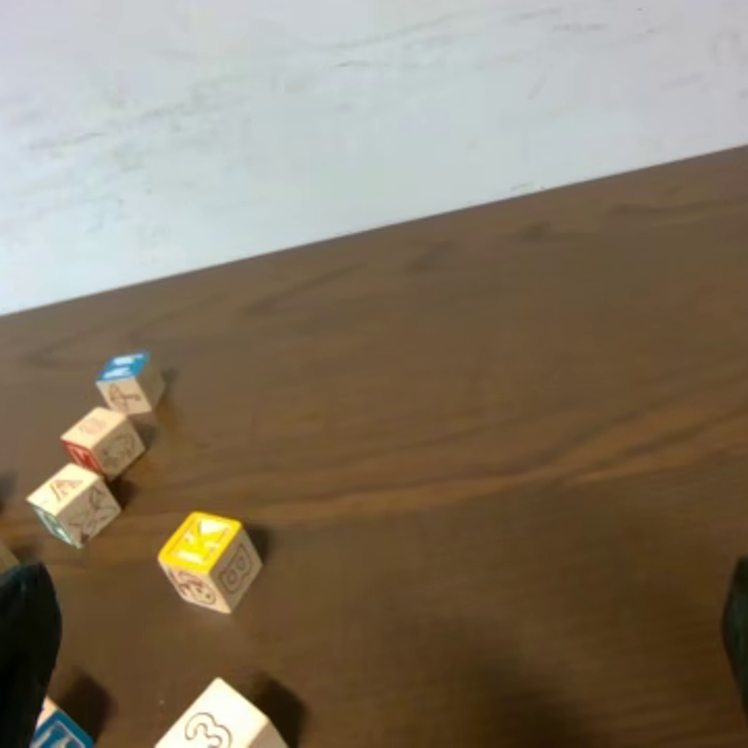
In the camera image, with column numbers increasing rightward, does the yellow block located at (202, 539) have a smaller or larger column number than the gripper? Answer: smaller
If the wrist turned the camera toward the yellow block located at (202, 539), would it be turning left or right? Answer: left
